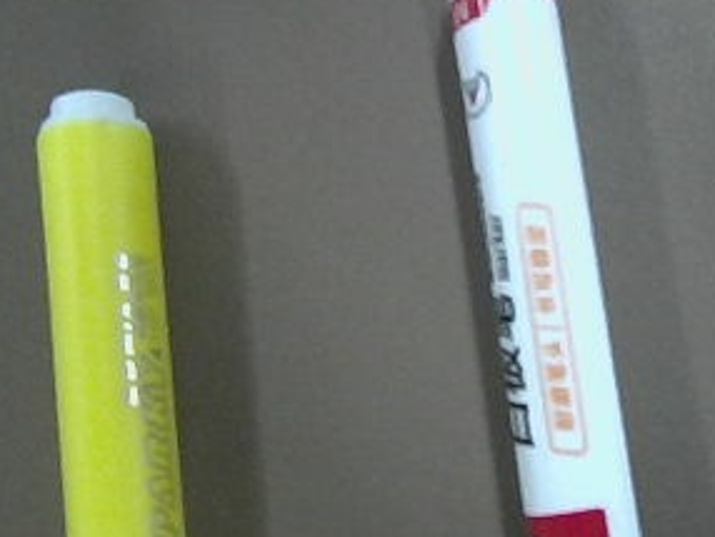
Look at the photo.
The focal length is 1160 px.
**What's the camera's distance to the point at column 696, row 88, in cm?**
16.9cm.

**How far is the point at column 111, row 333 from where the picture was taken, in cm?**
16.4cm.

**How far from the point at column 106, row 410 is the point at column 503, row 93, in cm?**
6.9cm.

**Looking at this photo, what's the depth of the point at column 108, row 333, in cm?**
16.4cm.

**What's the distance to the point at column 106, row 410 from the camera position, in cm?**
16.3cm.

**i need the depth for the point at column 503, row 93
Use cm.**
15.9cm.

